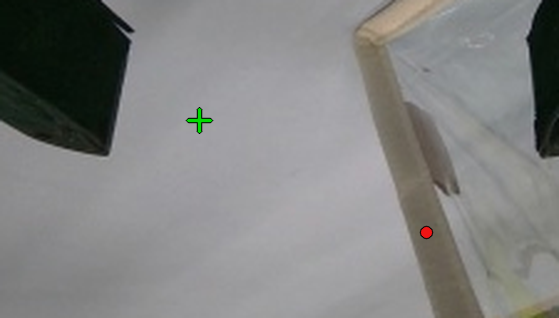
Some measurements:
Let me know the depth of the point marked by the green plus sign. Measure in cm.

21.5 centimeters.

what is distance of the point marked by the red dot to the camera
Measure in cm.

14.1 centimeters.

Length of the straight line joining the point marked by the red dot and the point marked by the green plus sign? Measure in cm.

10.7 centimeters.

